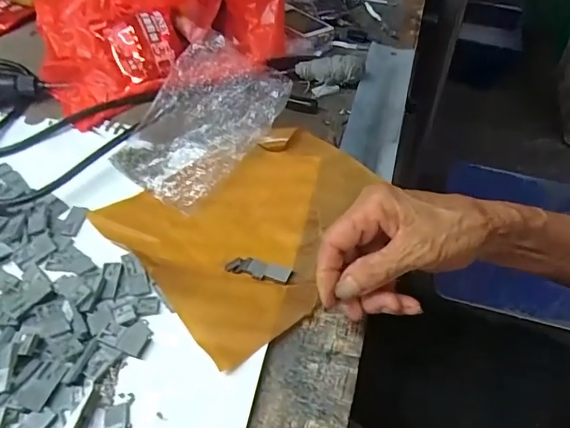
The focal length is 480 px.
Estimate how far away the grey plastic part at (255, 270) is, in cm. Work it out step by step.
Edges: (227, 263), (291, 279)
Real span ≈ 4.9 cm
Span in the image = √((291 - 227)² + (279 - 263)²) = 66 px
Distance = focal length × real span / span in the image = 480 × 4.9 / 66 = 35.6 cm
